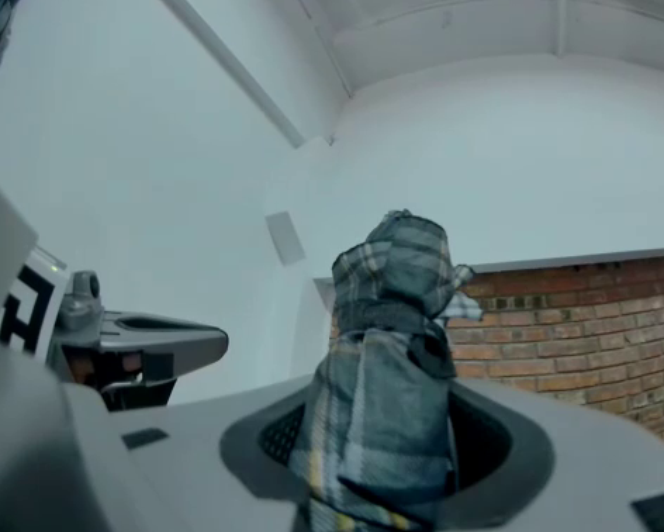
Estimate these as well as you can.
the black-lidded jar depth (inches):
no black-lidded jar in view
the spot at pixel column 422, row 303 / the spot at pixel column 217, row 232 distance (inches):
32.7
